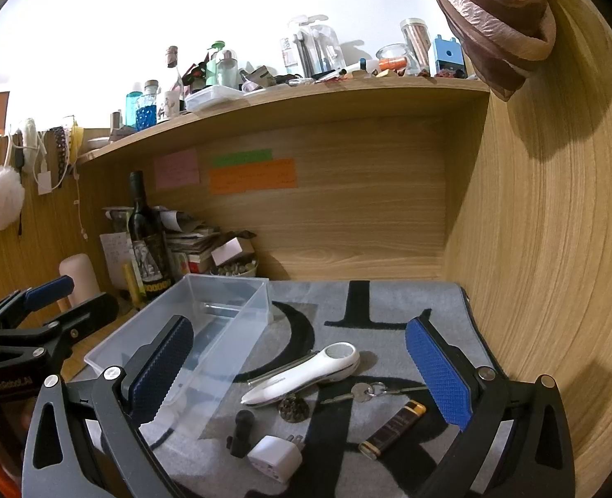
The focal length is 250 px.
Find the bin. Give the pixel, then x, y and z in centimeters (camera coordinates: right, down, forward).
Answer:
[217, 341], at (-9.4, 9.9, 24.9)

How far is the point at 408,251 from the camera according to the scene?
1.705 ft

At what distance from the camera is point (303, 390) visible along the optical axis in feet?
0.87

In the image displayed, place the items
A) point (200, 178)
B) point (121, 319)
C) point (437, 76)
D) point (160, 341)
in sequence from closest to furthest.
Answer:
point (160, 341)
point (437, 76)
point (121, 319)
point (200, 178)

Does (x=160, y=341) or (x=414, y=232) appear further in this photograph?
(x=414, y=232)

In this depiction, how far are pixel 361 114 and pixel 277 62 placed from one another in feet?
0.78

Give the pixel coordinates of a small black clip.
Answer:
[241,429]

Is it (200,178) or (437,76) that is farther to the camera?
(200,178)

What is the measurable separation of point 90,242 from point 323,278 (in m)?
0.56

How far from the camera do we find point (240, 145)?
51.7 cm

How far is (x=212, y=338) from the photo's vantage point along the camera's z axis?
0.36 m

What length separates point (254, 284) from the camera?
1.292 feet

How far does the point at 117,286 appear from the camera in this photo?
1.674 ft

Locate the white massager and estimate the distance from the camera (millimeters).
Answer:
(305, 375), 262 millimeters

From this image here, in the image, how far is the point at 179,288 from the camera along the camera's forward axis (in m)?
0.40

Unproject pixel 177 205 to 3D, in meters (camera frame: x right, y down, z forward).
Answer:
(-0.334, -0.113, 0.595)

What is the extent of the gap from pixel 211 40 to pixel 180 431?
2.552 ft

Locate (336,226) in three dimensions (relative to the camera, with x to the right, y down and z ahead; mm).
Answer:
(65, -48, 537)

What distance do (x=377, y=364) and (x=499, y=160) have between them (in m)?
0.30

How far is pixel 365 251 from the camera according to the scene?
0.54 meters
